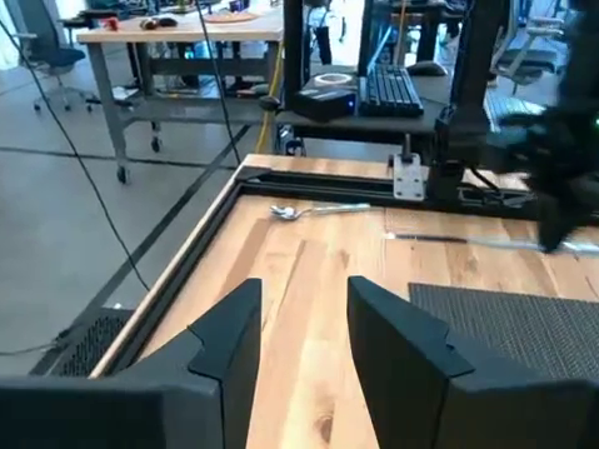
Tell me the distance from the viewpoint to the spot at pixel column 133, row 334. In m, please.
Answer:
It's roughly 0.48 meters from the lens.
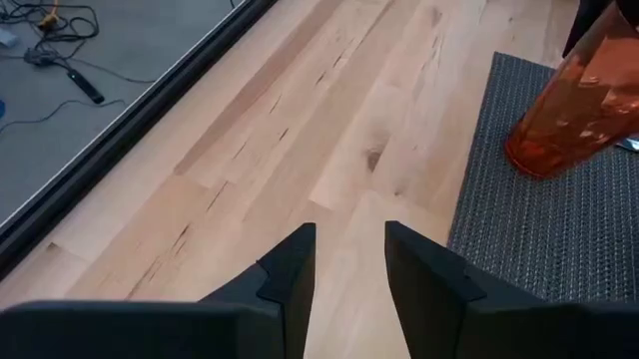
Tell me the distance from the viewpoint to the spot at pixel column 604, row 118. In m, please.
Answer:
It's roughly 0.24 meters from the lens.
